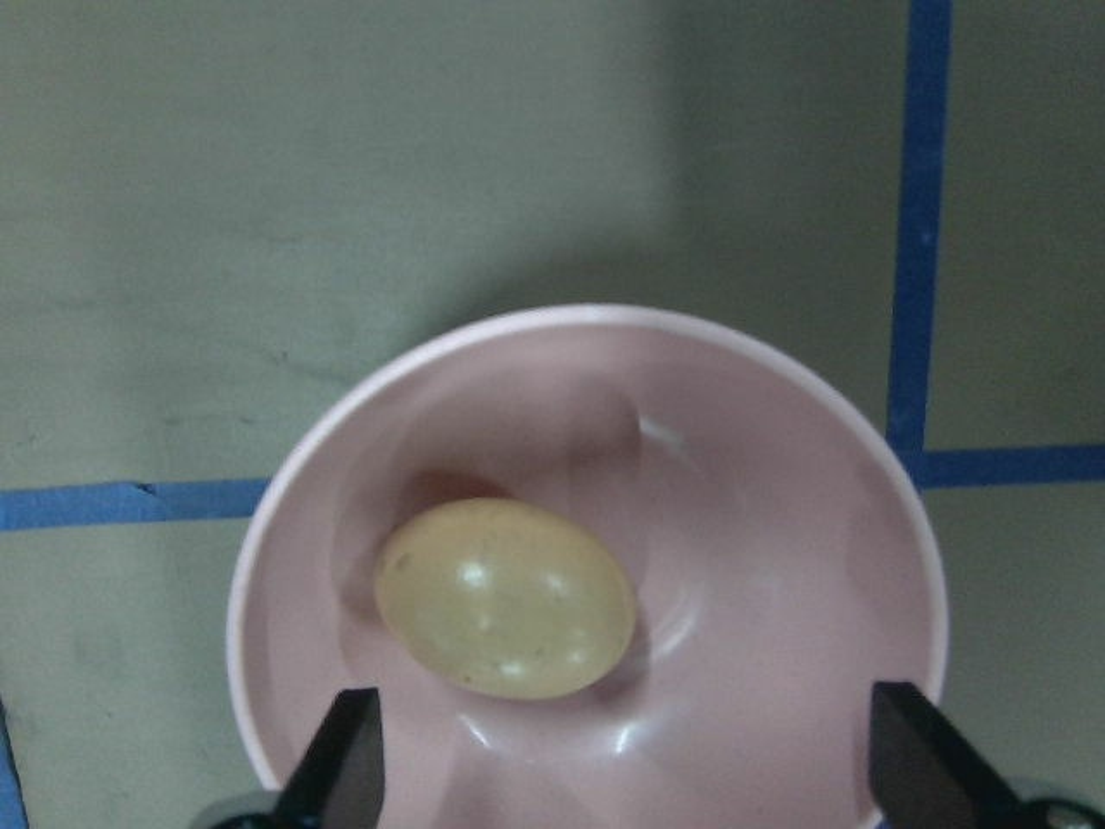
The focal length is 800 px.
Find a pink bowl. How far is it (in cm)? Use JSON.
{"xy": [762, 517], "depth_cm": 18.5}
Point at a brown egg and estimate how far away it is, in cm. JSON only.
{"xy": [501, 594], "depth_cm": 17.1}
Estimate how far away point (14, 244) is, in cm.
18.4
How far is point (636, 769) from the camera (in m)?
0.195
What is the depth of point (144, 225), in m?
0.184
